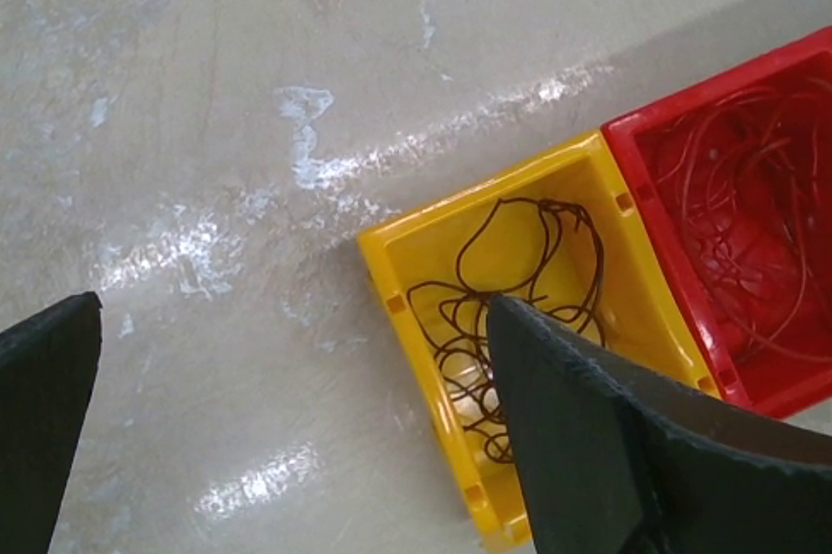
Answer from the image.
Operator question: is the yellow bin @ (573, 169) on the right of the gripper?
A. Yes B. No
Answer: A.
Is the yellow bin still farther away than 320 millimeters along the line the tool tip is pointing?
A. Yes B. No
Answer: B.
